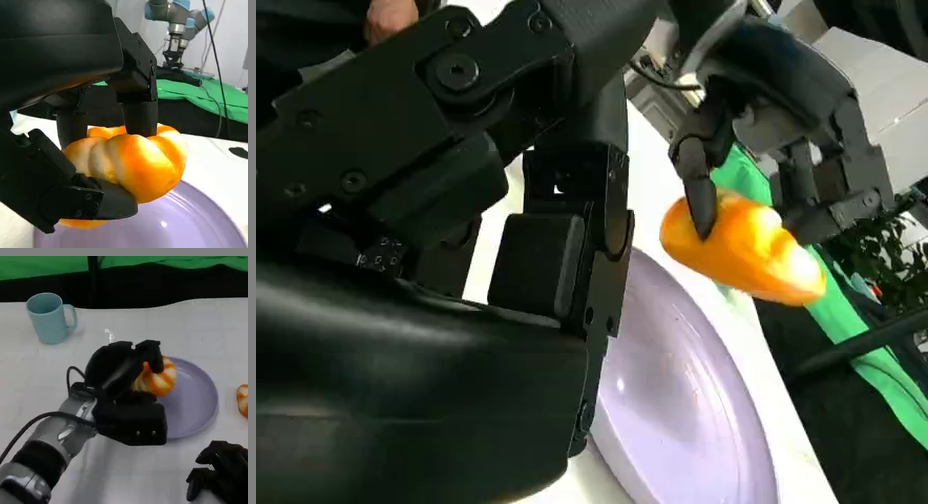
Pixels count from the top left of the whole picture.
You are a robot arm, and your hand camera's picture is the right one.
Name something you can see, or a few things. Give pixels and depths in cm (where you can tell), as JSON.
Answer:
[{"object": "plate", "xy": [676, 410]}, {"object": "roll", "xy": [745, 247], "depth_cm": 19.2}]

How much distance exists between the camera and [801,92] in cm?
17.2

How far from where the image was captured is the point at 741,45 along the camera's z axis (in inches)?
7.02

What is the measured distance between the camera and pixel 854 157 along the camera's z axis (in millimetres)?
184
